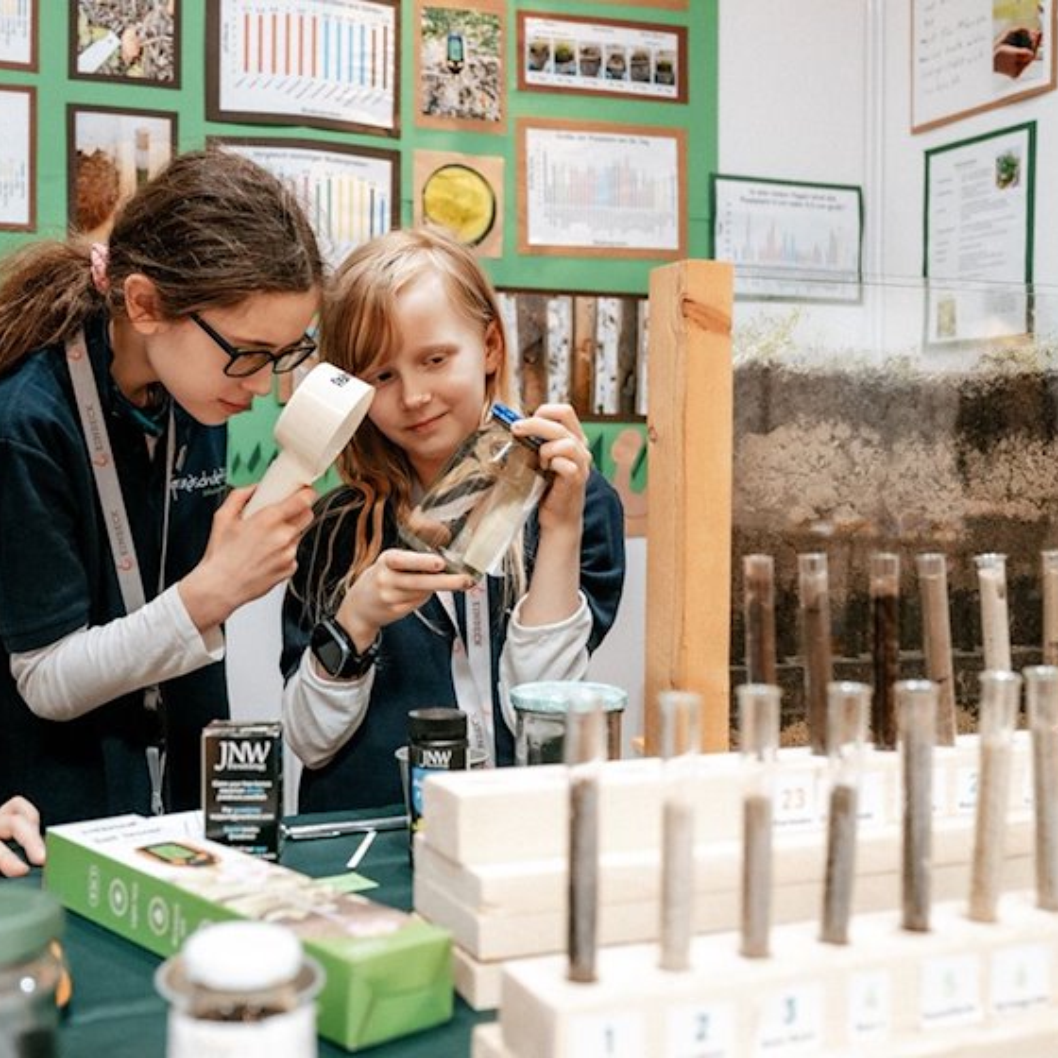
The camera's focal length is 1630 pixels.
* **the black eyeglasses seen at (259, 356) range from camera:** 5.0 feet.
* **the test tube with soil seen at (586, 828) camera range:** 3.1 feet.
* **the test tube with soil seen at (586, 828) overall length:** 0.5 feet.
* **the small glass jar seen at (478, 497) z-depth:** 4.8 feet.
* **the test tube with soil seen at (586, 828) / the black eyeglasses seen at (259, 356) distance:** 2.4 feet.
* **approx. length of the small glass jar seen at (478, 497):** 0.5 feet.
